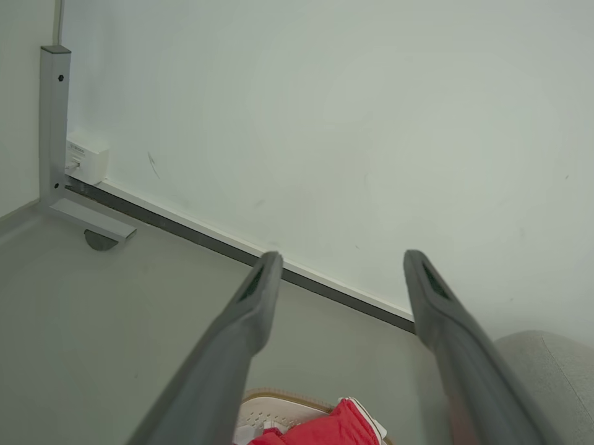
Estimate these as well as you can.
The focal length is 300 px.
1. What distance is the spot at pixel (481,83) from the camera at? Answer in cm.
Estimated at 56.0 centimetres.
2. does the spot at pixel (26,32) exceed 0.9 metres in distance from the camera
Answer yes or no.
no
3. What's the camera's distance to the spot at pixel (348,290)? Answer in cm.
84.3 centimetres, roughly.
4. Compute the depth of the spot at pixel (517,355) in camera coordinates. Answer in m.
Roughly 0.536 metres from the viewpoint.
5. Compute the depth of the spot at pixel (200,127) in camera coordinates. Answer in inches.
It's 27.8 inches away.
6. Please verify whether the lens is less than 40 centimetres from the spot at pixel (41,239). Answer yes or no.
no
